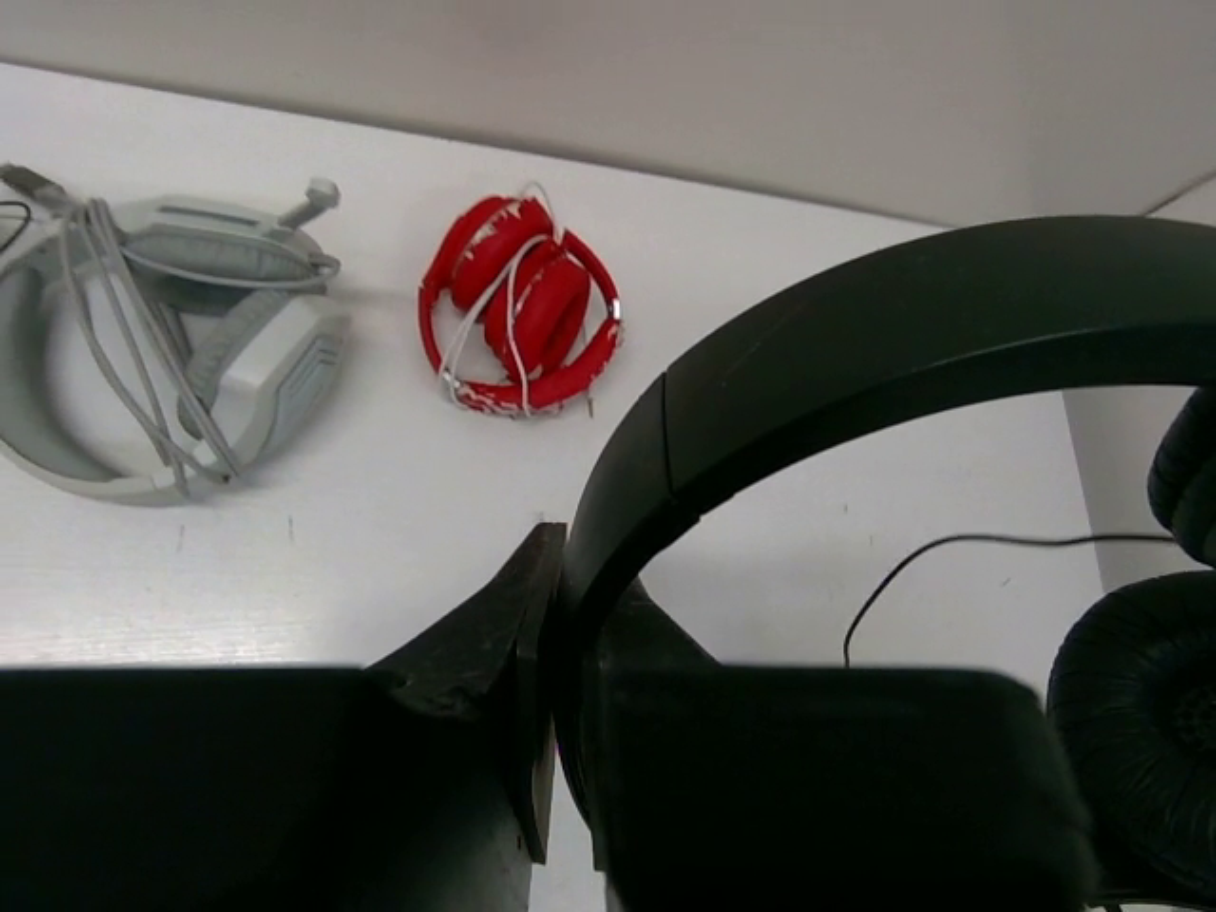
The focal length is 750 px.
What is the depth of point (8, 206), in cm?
46.7
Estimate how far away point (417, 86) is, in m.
0.545
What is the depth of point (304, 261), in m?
0.454
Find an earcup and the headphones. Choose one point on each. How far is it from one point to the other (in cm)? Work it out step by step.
Earcup: at (1133, 675), depth: about 15.4 cm
Headphones: at (517, 274), depth: about 51.0 cm
Difference across the image: about 24.4 cm
Depth difference = 51.0 - 15.4 = 35.6 cm
Distance = sqrt(difference across the image^2 + depth difference^2) = sqrt(24.4^2 + 35.6^2) = 43.2 cm
